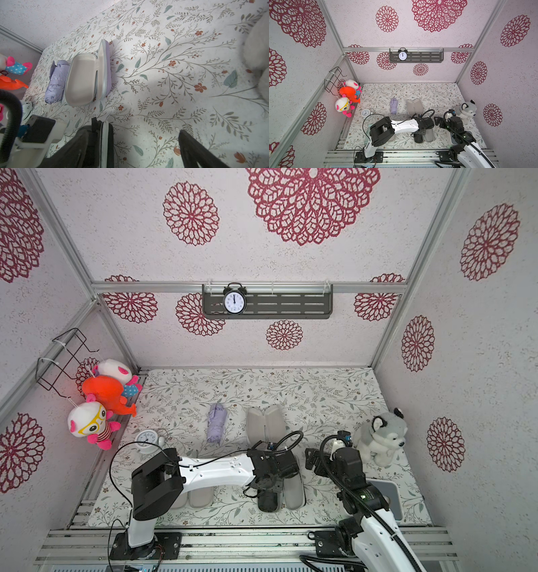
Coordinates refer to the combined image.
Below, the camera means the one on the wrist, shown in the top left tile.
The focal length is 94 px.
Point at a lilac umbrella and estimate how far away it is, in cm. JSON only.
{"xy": [57, 81], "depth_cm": 36.1}
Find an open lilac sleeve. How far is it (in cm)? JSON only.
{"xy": [81, 78], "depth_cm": 31.8}
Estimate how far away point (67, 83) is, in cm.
29.1
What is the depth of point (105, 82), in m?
0.227
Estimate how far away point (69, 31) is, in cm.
58.7
